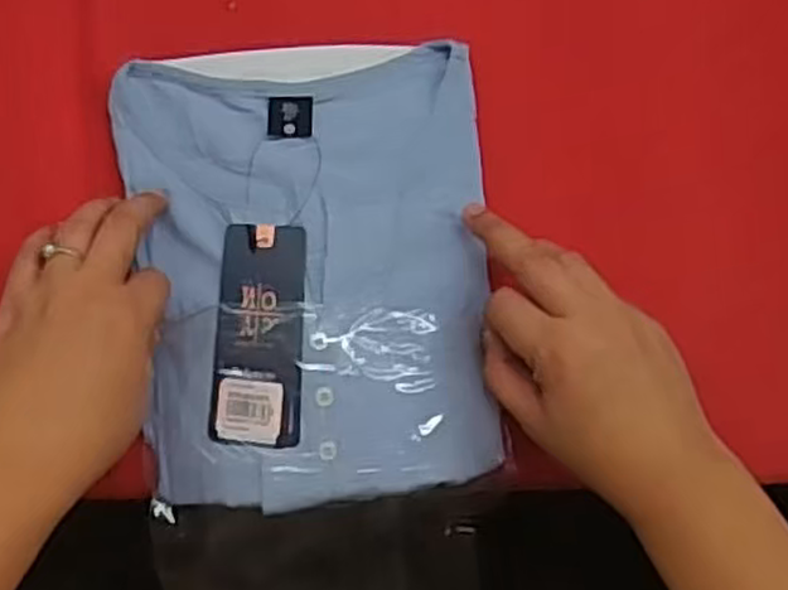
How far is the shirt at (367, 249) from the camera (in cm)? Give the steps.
Edge pixels: (283, 47), (324, 505)
Physical size ≈ 25.9 cm
Size in the image = √((324 − 283)² + (505 − 47)²) = 460 px
Focal length ≈ 900 px
Distance from the camera = focal length × physical size / size in the image = 900 × 25.9 / 460 = 50.7 cm
